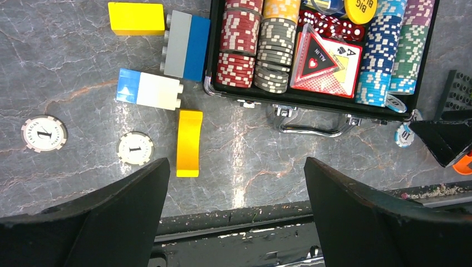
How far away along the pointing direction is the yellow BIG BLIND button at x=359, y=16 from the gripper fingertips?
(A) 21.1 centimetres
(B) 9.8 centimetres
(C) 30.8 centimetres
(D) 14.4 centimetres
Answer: (A) 21.1 centimetres
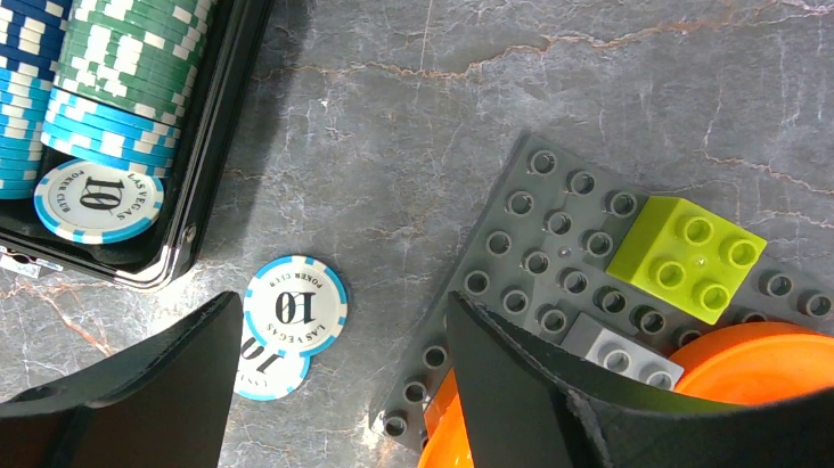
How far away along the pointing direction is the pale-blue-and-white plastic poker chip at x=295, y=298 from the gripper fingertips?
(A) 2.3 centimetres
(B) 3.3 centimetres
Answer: (A) 2.3 centimetres
